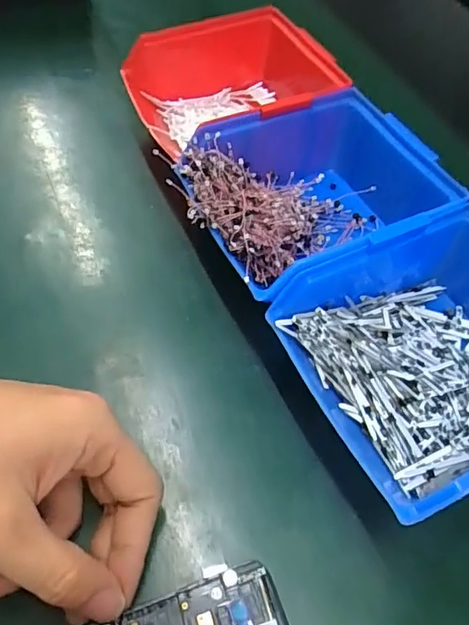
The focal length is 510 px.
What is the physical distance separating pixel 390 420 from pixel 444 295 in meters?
0.10

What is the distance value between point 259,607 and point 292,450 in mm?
77

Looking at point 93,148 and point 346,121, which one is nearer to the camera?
point 346,121

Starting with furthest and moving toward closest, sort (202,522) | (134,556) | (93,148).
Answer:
(93,148), (202,522), (134,556)

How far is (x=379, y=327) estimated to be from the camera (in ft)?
0.97

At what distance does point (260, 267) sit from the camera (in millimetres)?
302

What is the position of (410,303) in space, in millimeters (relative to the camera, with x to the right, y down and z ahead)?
(108, -6, 317)

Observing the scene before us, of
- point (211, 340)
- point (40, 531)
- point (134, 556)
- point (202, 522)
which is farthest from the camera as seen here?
point (211, 340)

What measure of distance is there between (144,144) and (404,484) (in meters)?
0.30

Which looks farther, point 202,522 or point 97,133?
point 97,133

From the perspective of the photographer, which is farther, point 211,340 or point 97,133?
point 97,133

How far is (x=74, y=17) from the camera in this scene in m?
0.50

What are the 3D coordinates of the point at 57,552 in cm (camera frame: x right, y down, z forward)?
(-6.6, 8.9, 19.0)

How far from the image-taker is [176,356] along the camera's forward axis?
0.30 meters

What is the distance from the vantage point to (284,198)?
12.46 inches

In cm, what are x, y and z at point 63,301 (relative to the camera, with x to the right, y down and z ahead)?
(-10.6, -0.7, 31.2)

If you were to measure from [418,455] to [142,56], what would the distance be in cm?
32.5

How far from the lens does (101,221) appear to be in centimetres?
35.4

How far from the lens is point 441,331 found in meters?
0.31

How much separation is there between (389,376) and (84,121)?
319 mm

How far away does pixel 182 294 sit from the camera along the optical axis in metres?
0.32

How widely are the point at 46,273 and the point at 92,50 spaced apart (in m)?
0.26

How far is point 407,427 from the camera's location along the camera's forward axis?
0.27 meters
